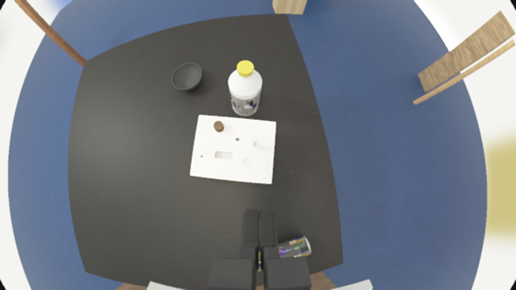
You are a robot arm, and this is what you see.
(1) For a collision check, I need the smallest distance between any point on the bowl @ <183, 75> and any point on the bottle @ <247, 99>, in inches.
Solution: Roughly 4.0 inches
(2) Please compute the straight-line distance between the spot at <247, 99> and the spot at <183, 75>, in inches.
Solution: Roughly 9.7 inches
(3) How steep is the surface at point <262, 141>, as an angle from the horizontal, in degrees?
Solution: Roughly 0 degrees
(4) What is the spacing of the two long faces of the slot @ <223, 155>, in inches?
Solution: Roughly 0.6 inches
